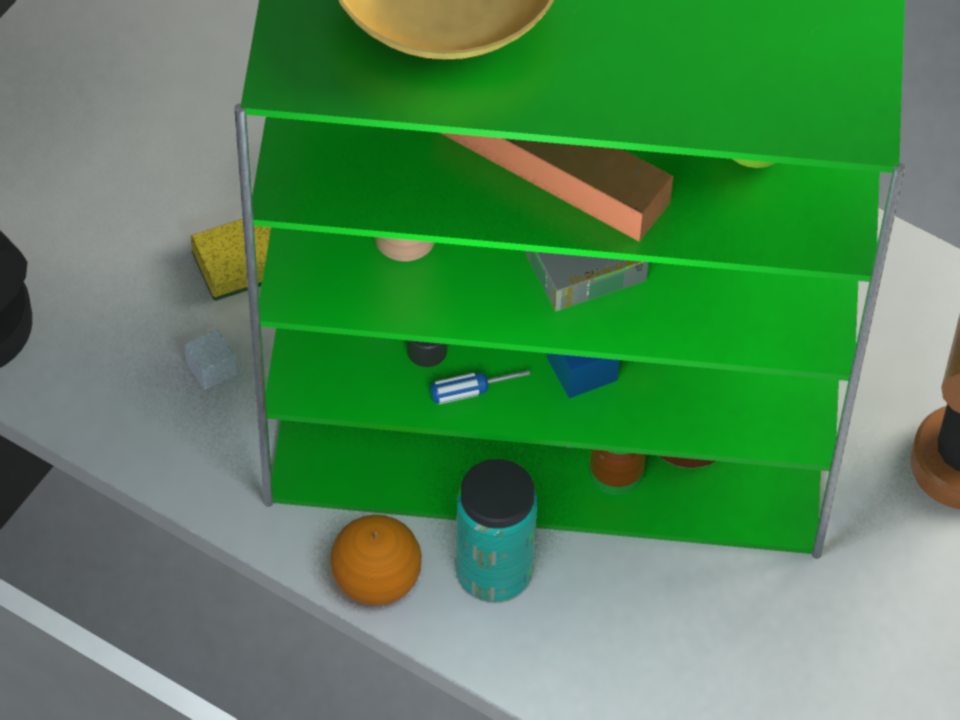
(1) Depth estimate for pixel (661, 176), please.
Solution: 259 centimetres
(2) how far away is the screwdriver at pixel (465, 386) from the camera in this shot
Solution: 285 centimetres
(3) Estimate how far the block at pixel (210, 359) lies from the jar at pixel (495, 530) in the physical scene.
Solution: 37 centimetres
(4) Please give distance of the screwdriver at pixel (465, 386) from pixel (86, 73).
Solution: 65 centimetres
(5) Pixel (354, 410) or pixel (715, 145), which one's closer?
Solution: Pixel (715, 145)
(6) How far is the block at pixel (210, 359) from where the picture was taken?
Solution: 303 centimetres
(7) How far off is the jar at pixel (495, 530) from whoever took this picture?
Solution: 283 centimetres
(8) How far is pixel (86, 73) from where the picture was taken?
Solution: 326 centimetres
